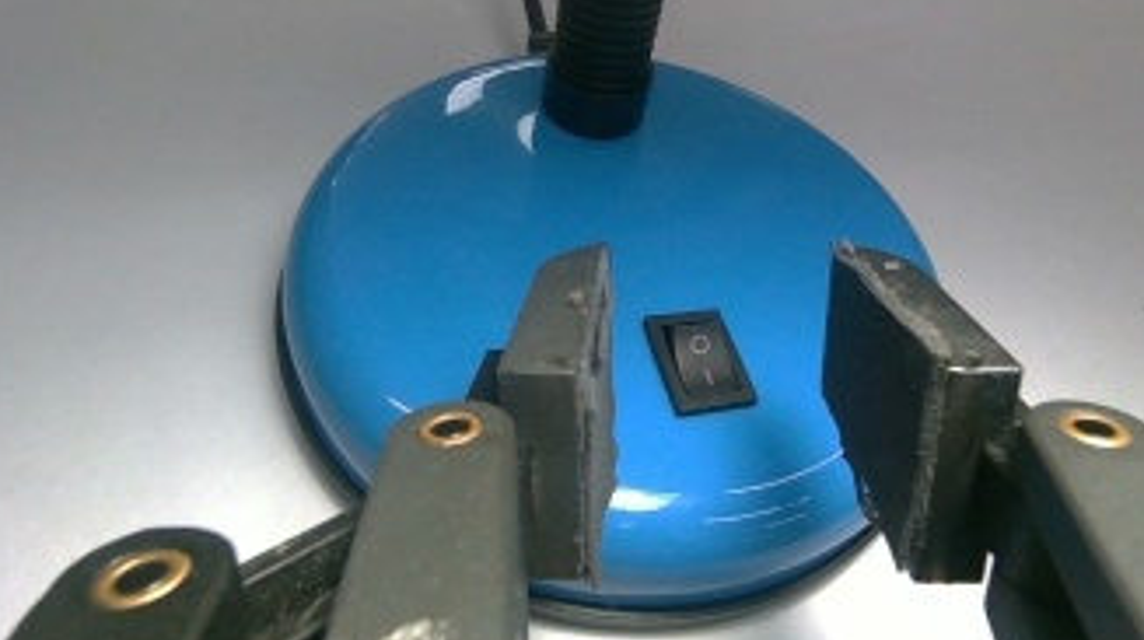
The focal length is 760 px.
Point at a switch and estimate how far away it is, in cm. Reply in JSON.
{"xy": [697, 358], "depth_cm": 13.4}
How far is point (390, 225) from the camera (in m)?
0.144
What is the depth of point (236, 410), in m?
0.140
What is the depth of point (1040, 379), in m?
0.182
